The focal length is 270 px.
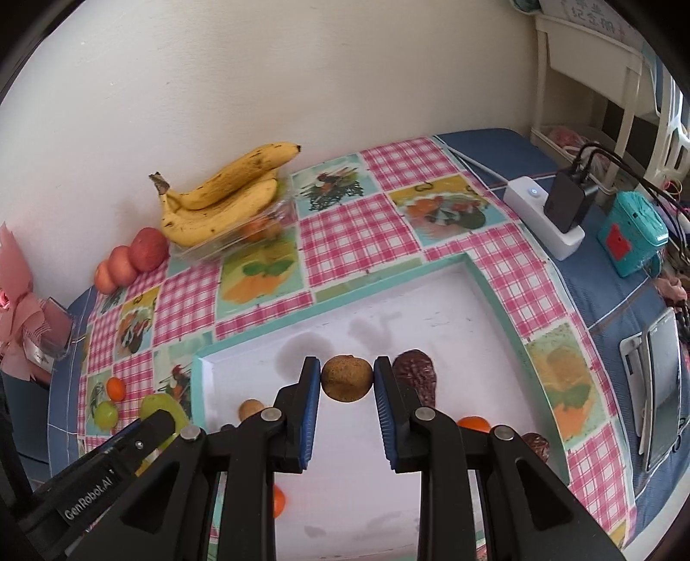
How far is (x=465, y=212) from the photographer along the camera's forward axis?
0.28 m

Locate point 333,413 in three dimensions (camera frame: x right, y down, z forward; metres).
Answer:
(-0.009, 0.098, 0.208)

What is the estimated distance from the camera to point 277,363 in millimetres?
241

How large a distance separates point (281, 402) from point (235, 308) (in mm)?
225

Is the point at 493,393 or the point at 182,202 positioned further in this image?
the point at 182,202

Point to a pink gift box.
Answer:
(30,327)

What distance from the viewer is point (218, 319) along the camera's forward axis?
283 millimetres

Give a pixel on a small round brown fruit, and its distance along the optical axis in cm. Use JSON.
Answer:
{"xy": [347, 379], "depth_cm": 11.5}

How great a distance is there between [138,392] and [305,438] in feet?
1.14

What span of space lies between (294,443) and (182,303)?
0.33 m

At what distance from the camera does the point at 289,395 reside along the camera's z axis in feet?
0.29

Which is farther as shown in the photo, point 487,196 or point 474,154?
point 474,154

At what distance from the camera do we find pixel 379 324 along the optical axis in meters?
0.24

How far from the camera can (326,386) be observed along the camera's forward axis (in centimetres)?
11.9

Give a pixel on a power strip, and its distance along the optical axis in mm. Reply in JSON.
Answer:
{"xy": [535, 213], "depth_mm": 234}

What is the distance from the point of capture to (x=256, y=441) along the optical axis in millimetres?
62

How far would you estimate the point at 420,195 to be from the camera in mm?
315

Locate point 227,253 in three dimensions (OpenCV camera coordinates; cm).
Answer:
(-16.1, -6.0, 33.9)

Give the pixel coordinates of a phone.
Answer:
(660, 380)

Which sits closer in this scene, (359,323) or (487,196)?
(359,323)

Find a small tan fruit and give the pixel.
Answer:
(251, 408)

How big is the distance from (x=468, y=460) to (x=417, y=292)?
19.2 centimetres
